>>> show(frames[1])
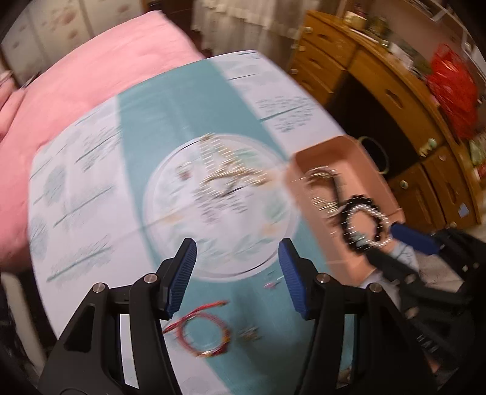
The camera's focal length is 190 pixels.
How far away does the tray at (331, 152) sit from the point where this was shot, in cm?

26.1

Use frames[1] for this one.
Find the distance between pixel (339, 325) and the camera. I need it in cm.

4.7

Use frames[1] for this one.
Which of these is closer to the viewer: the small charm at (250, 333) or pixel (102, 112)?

small charm at (250, 333)

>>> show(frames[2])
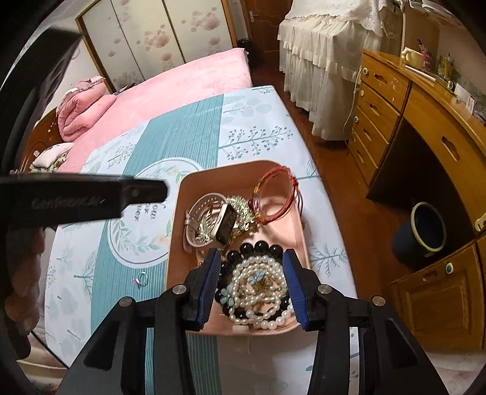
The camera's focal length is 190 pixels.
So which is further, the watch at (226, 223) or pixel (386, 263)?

pixel (386, 263)

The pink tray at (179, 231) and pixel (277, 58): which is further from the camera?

pixel (277, 58)

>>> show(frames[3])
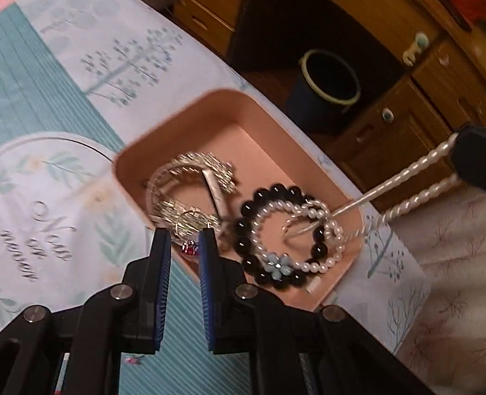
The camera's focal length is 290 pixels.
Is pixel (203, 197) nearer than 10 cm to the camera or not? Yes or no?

No

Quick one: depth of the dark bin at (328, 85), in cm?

100.3

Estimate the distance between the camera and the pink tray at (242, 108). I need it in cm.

24.2

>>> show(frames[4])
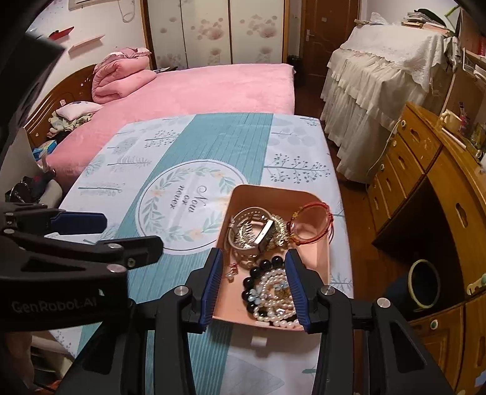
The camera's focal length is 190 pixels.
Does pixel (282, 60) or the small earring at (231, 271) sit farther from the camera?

pixel (282, 60)

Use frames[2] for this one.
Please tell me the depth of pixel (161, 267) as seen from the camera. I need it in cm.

21.1

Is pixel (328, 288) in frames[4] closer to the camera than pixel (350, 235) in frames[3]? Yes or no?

Yes

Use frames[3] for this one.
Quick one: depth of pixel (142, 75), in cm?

25.8

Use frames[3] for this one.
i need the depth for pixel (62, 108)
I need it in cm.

22.6

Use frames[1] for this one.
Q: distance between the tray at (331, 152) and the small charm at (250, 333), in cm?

27.9

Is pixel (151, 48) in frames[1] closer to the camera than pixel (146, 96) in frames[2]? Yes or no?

Yes

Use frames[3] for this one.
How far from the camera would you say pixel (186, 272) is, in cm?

22.2

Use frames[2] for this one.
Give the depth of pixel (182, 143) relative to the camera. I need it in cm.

34.0

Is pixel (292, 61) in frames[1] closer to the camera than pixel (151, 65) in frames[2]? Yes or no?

Yes

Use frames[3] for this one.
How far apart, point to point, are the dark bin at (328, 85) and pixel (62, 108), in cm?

98.7

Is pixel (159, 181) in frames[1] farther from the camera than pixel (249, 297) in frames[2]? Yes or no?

Yes

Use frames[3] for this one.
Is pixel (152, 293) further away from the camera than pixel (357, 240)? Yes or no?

No

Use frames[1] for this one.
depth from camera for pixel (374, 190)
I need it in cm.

23.5

